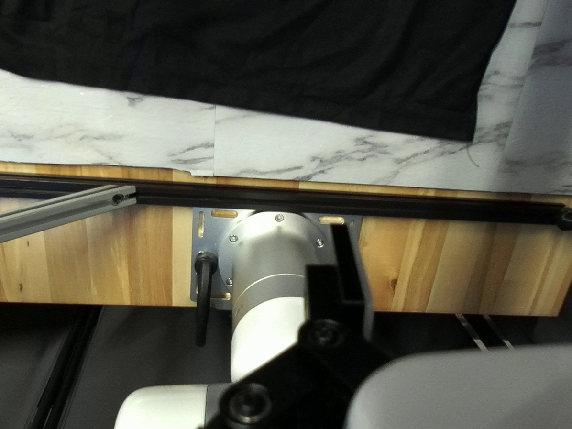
depth reading for the point at (x=147, y=183): 20.5in.
which nearer the point at (x=78, y=397) vs the point at (x=335, y=278): The point at (x=335, y=278).
depth to the point at (x=453, y=377): 3.0in.
the point at (x=148, y=210) z-depth: 21.3in.
shallower of the point at (x=204, y=390) and the point at (x=142, y=172): The point at (x=204, y=390).
